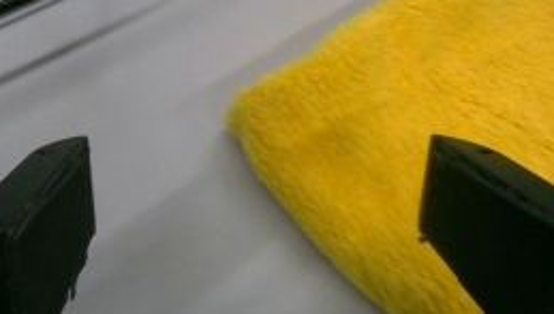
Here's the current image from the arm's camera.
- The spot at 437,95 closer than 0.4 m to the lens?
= yes
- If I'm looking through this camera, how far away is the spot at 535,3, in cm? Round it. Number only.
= 19
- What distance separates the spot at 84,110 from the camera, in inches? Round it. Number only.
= 6
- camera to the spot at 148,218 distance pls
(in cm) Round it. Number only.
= 13
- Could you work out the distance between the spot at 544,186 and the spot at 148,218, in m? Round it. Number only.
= 0.10
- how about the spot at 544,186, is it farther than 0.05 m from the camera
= yes
